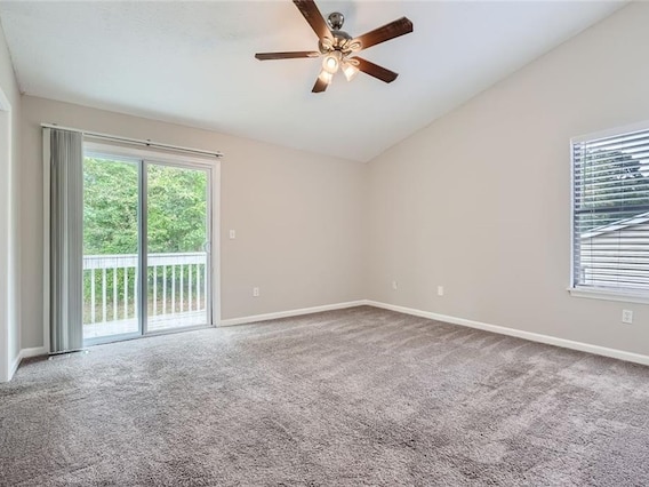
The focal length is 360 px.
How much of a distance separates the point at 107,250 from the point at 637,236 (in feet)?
17.5

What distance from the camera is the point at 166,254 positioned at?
4381 mm

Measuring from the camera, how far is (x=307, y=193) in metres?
5.46

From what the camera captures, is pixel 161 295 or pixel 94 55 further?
pixel 161 295

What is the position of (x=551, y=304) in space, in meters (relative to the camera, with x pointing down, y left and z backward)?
(0.65, -2.43, -3.76)

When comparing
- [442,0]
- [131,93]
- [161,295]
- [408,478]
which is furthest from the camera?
[161,295]

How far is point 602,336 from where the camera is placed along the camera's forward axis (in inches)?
134

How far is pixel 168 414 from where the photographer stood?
238 cm

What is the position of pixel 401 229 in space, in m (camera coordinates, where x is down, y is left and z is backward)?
(-0.22, -1.19, -5.47)

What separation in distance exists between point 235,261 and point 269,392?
237 centimetres

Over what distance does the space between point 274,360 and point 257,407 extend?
0.92 m

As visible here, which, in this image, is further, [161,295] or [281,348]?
[161,295]

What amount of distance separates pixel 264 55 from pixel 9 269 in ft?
8.88

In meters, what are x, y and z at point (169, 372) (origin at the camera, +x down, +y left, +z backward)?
(1.10, 1.31, -3.13)

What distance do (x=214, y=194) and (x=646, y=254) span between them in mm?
4620

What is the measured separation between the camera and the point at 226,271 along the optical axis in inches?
184

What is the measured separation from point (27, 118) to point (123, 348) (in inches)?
94.6

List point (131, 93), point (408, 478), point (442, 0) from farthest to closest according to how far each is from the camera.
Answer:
point (131, 93) → point (442, 0) → point (408, 478)

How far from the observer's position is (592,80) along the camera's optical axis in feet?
11.3

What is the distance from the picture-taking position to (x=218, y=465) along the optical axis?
5.99 feet

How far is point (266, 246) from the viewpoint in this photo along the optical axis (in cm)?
503

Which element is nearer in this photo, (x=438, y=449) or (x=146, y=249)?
(x=438, y=449)

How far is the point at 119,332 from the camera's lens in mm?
4128
